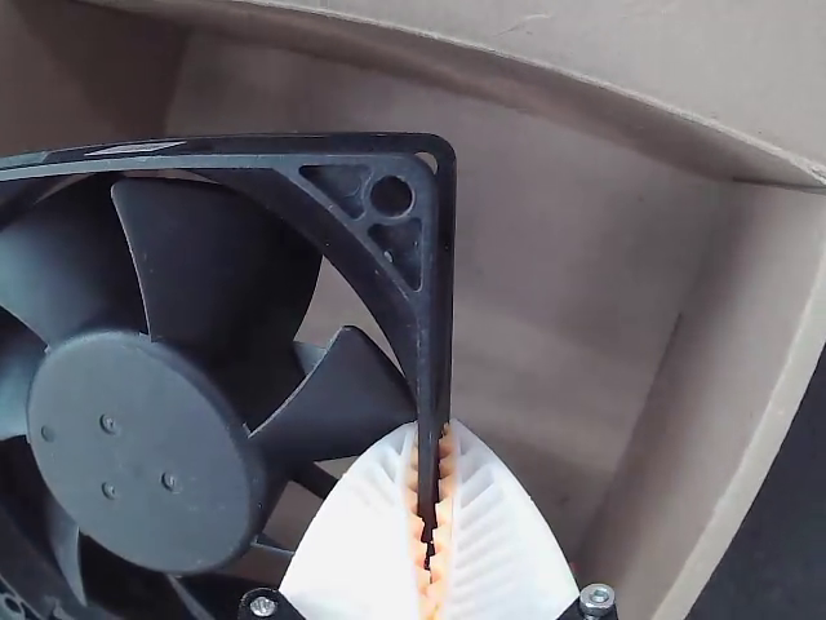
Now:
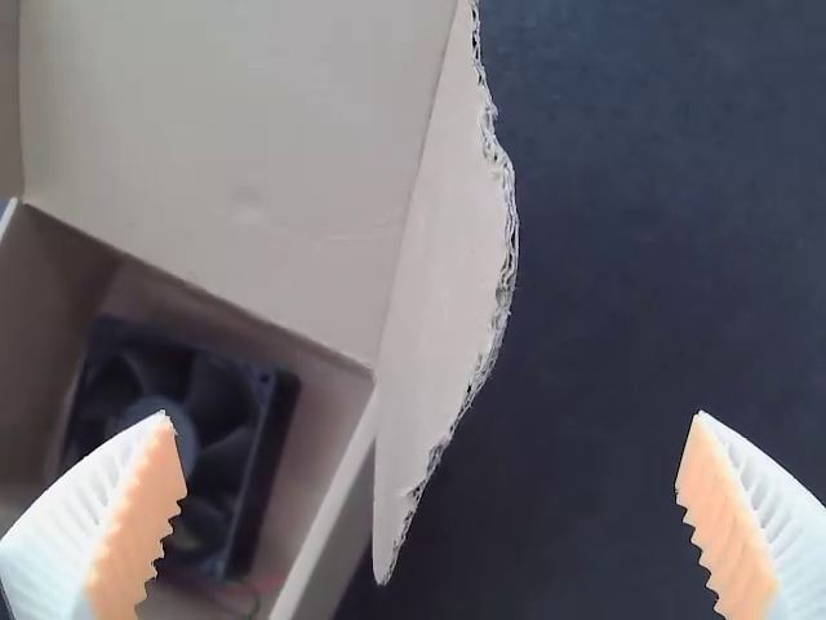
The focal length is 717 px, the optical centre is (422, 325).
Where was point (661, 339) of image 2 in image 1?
out of view
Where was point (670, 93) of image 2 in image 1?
out of view
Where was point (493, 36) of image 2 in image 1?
out of view
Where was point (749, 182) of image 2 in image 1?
out of view
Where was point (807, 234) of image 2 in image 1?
out of view
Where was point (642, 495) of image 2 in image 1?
out of view
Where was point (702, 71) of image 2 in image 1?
out of view
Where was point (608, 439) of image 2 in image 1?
out of view
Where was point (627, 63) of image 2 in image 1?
out of view
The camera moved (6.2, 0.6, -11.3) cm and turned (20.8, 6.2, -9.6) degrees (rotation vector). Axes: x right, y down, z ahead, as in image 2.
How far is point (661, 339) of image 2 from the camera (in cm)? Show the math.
Match in image 1: out of view, so can't triangulate
Estimated depth ~ 28.2 cm
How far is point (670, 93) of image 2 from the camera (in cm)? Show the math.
Match in image 1: out of view, so can't triangulate
Estimated depth ~ 30.4 cm
